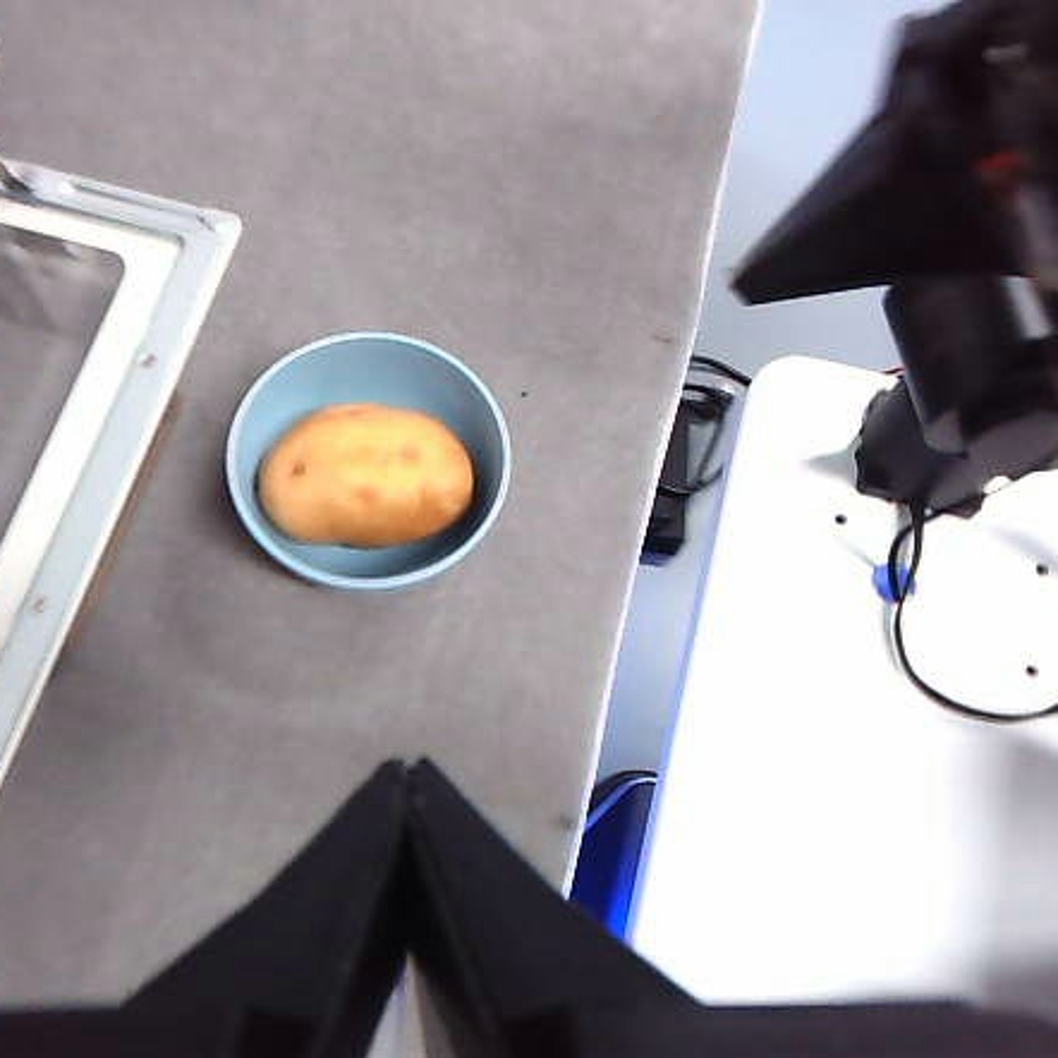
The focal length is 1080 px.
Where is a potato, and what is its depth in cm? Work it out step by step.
Pixel: (365, 472)
Edges: (262, 475), (472, 475)
Size in pixels = 472 - 262 = 210 px
True size ≈ 9.0 cm
Distance = focal length × true size / size in pixels = 1080 × 9.0 / 210 = 46.3 cm
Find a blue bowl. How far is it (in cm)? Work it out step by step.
Pixel: (365, 365)
Edges: (226, 460), (508, 460)
Size in pixels = 508 - 226 = 282 px
True size ≈ 11.9 cm
Distance = focal length × true size / size in pixels = 1080 × 11.9 / 282 = 45.6 cm
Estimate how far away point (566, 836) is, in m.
0.461
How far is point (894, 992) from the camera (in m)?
0.440
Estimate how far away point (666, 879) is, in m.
0.456
